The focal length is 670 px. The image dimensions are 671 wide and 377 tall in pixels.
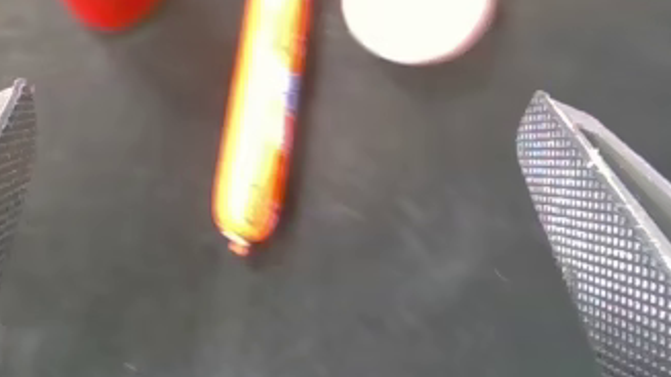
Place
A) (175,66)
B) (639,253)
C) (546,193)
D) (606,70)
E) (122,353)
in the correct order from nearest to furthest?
(639,253), (546,193), (122,353), (606,70), (175,66)

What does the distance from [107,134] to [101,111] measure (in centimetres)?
1.5

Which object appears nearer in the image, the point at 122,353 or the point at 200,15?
the point at 122,353

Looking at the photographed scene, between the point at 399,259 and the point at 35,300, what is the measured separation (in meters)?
0.178

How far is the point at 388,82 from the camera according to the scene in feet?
1.108

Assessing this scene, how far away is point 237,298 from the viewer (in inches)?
12.22

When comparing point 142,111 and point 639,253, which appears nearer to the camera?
point 639,253

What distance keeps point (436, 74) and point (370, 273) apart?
10.4 centimetres

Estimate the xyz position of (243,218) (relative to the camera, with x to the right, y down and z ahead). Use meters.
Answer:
(-0.042, 0.013, 0.300)

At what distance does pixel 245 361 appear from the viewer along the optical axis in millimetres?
302

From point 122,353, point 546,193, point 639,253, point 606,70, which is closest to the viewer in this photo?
point 639,253

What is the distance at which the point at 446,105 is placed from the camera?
33.1 cm

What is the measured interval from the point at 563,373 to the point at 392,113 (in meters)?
0.134

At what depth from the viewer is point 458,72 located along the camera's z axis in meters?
0.336

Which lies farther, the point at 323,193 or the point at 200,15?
the point at 200,15

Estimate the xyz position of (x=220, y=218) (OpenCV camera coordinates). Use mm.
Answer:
(-53, 14, 304)

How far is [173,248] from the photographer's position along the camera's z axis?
0.320 meters

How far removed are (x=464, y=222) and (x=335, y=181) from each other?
0.200 feet

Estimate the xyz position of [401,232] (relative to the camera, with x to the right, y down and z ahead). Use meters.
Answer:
(0.028, 0.020, 0.313)

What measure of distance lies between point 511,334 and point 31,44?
0.973 feet

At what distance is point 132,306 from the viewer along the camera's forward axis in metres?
0.313

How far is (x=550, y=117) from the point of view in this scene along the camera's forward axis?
12.5 cm

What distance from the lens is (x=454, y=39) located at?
31.9 cm
